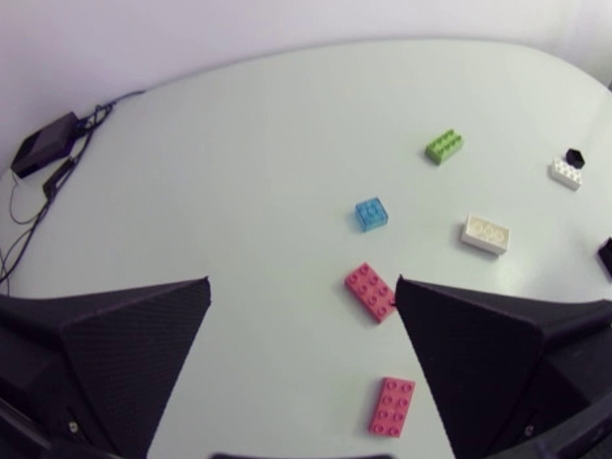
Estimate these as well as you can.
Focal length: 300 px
What depth does the camera see point (459, 89) at? Reply in plain English. -> 0.483 meters or so.
How far away does point (264, 215) sit from the point where this was shot? Reply in plain English. -> Point (264, 215) sits about 0.393 meters away.
does the camera sit more than 0.2 meters from point (289, 381)
Write 1 for yes and 0 for no. -> 1
Which is closer to the camera if you compare point (497, 130) and point (243, 264)? Reply in plain English. -> Point (243, 264) is closest.
Estimate the camera's range to point (341, 314). Reply in plain English. -> Roughly 0.322 meters from the viewpoint.
Let me check the distance from point (341, 314) to point (264, 215). Reply in plain English. -> Around 0.165 meters, point to point.
depth of point (395, 173)
Reply in plain English. -> It's roughly 0.404 meters from the lens.
how far between point (243, 264) and point (289, 381)
Reply in plain English. -> I get 0.152 meters.
